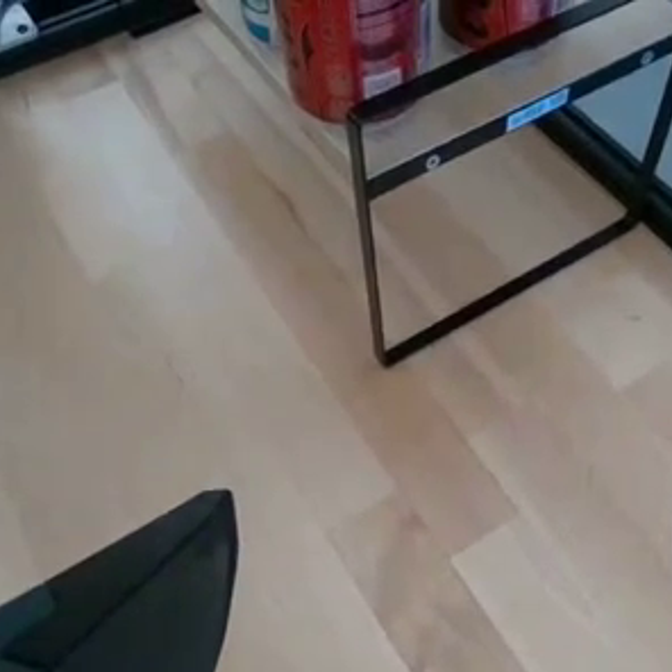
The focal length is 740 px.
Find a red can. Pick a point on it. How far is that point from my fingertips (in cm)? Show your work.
Where the fingertips would meet: at (468, 537), depth ≈ 10.9 cm
Red can: at (357, 48), depth ≈ 29.8 cm
Forward = object depth − fingertip depth = 29.8 − 10.9 = 18.9 cm
Right of the fingertips ≈ -2.6 cm
Down from the fingertips ≈ -16.5 cm
Total distance = √(forward² + right² + down²) = √(18.9² + (-2.6)² + (-16.5)²) = 25.2 cm
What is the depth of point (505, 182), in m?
0.518
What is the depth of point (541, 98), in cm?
34.6
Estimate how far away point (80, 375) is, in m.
0.453
